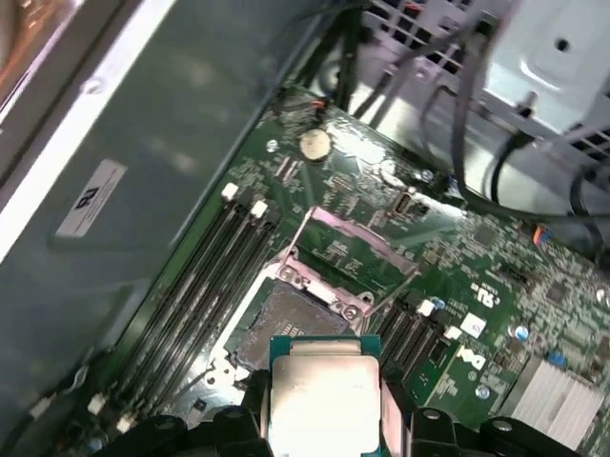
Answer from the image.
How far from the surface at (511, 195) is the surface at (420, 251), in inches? 3.1
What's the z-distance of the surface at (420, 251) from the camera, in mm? 243
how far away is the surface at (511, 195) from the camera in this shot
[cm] 25.9
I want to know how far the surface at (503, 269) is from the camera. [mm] 242
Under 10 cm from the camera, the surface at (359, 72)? No
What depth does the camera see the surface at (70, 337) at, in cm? 18.2
